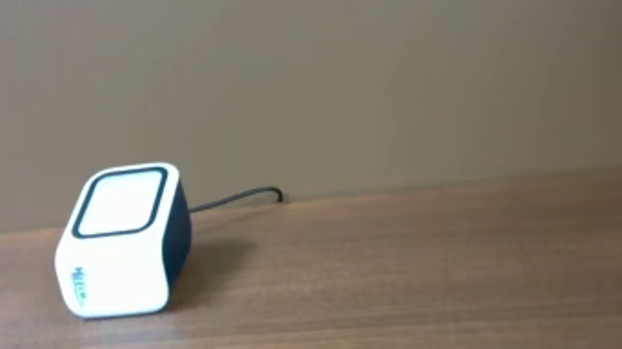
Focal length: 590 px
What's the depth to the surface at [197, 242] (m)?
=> ~0.584 m
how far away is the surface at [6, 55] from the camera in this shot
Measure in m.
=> ~0.614 m
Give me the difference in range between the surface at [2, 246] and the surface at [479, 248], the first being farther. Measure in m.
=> ~0.172 m
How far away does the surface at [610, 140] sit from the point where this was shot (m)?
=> ~0.580 m
